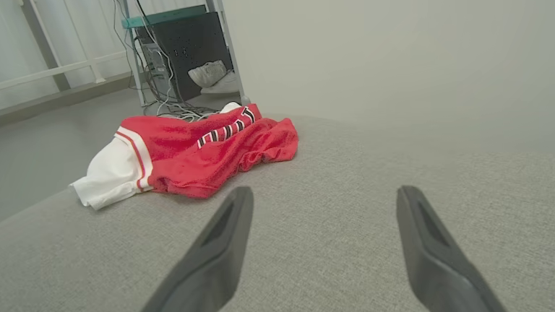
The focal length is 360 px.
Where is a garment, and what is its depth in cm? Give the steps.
Location: (226, 143)
Endpoints: (88, 168), (297, 140)
Apparent size = √((297 - 88)² + (168 - 140)²) = 211 px
Real size ≈ 24.4 cm
Distance from the camera = focal length · real size / apparent size = 360 · 24.4 / 211 = 41.6 cm
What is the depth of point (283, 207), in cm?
32.0
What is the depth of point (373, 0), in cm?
74.5
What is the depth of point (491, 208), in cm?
27.8
